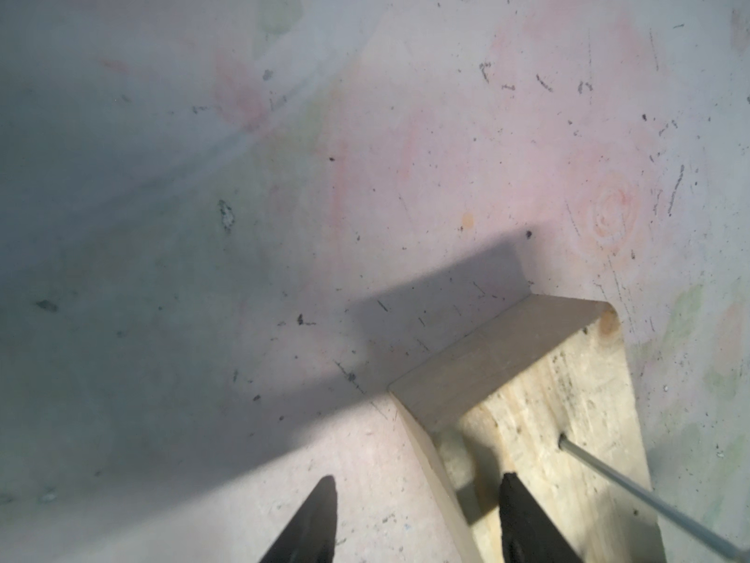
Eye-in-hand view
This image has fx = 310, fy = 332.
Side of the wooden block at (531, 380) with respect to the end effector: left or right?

Right

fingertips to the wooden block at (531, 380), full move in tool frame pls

35 mm right, 25 mm up and 13 mm forward

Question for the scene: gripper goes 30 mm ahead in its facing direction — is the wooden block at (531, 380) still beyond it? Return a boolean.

False

